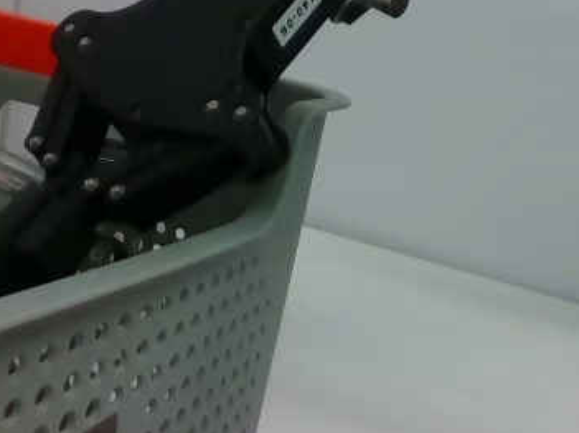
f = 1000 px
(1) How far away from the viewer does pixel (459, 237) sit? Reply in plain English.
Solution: Maybe 92 centimeters.
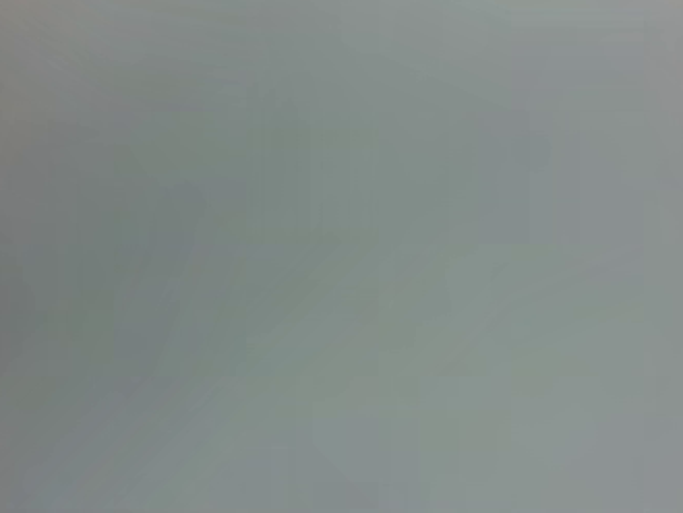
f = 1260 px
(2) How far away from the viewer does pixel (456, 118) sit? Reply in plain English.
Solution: Maybe 25 centimeters.
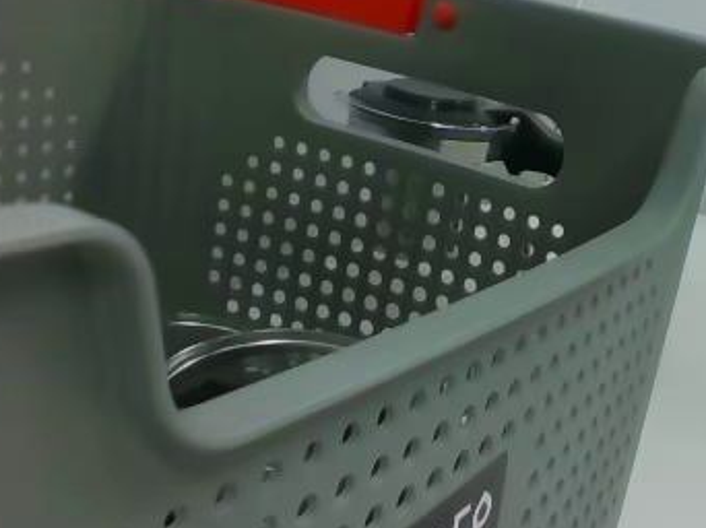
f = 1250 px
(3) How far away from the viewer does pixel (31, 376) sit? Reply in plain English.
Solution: Maybe 15 centimeters.
